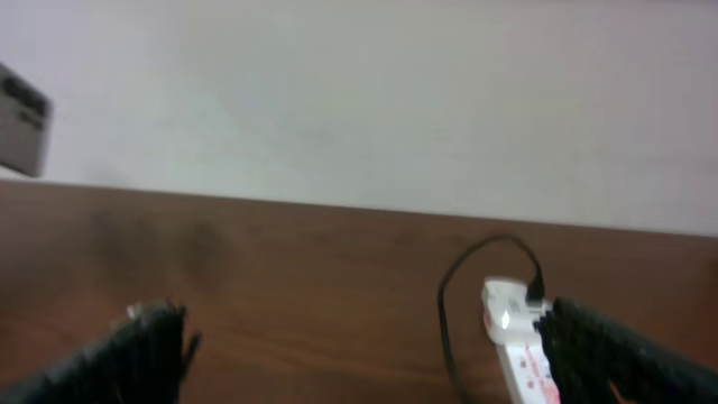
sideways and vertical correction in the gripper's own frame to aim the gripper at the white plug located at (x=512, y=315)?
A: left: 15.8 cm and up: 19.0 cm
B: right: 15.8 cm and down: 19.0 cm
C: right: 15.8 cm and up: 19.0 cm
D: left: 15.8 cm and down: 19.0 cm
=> B
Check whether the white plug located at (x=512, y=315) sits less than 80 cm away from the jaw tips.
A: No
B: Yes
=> B
